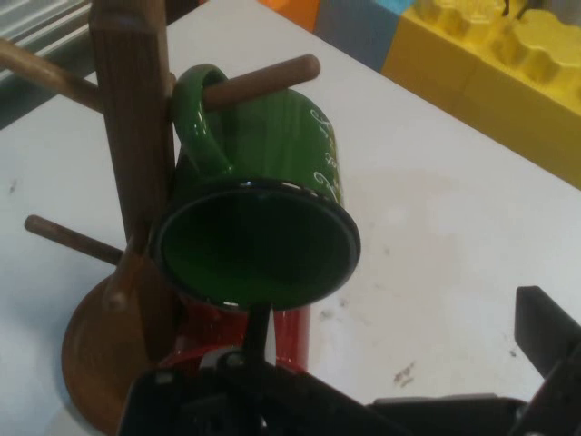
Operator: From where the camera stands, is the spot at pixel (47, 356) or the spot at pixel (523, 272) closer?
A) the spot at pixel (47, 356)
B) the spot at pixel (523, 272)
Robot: A
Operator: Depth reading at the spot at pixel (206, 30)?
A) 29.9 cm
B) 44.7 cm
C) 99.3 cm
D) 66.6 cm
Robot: D
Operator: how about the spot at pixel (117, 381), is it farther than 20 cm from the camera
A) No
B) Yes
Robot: B
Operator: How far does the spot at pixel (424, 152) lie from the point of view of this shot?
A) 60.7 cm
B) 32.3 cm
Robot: A
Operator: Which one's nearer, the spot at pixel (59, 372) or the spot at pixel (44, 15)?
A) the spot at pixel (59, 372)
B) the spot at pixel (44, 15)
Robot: A
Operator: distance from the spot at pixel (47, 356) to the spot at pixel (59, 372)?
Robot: 1.6 cm
